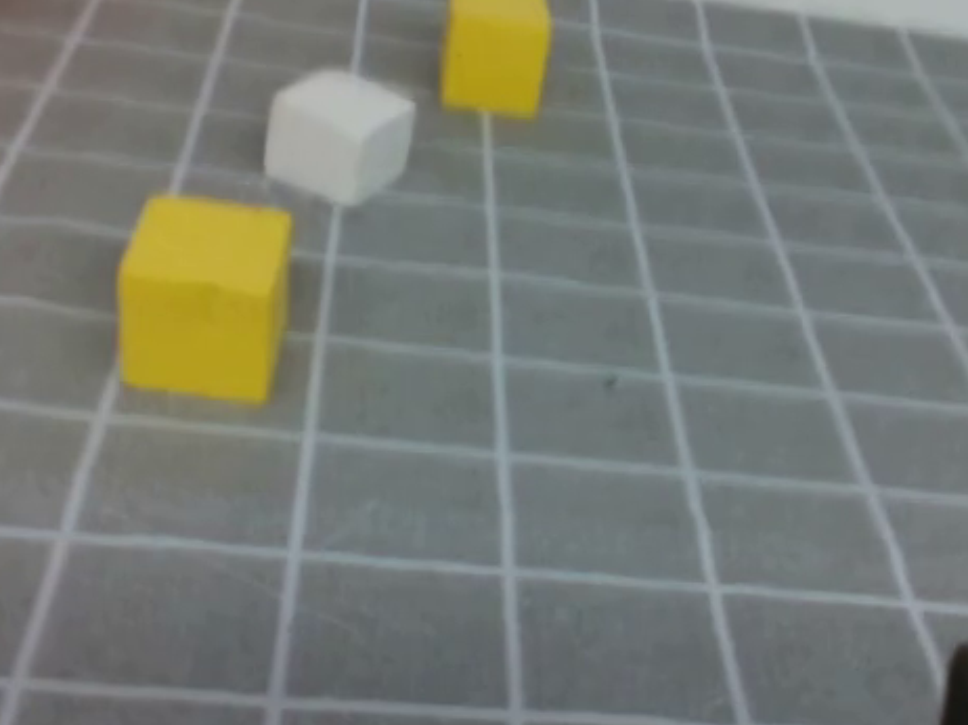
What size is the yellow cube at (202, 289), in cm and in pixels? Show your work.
Real size ≈ 4.9 cm
Edges: (189, 392), (214, 203)
Size in the image = sqrt((214 - 189)^2 + (392 - 203)^2) = 191 px
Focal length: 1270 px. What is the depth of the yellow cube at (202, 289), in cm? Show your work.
Depth = focal length * real size / size in the image = 1270 * 4.9 / 191 = 32.6 cm
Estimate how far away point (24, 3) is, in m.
0.465
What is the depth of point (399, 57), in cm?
49.0
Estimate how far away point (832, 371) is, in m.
0.383
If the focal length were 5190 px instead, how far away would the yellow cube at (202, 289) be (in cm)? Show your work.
Depth = focal length * real size / size in the image = 5190 * 4.9 / 191 = 133.1 cm
